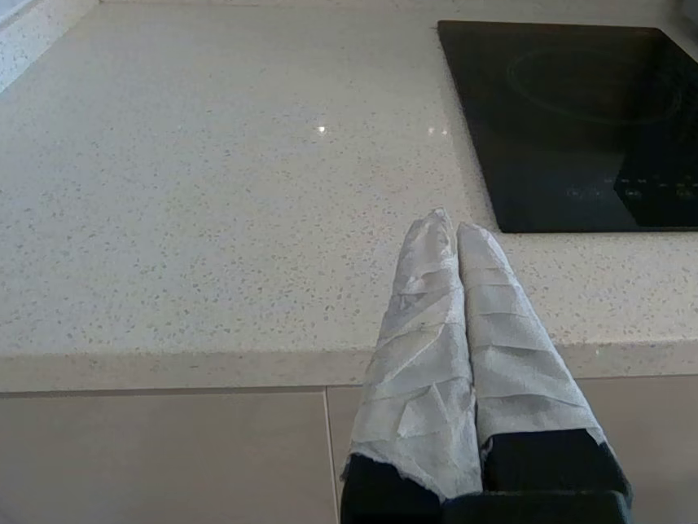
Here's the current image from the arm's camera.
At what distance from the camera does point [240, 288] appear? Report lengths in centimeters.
36.2 cm.
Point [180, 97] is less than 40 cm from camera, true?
No.
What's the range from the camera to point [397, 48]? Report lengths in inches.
25.6 in.
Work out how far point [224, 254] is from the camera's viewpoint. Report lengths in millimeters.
387 mm.
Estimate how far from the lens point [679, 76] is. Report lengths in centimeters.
59.1 cm.
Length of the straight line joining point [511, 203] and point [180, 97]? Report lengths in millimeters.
352 mm.
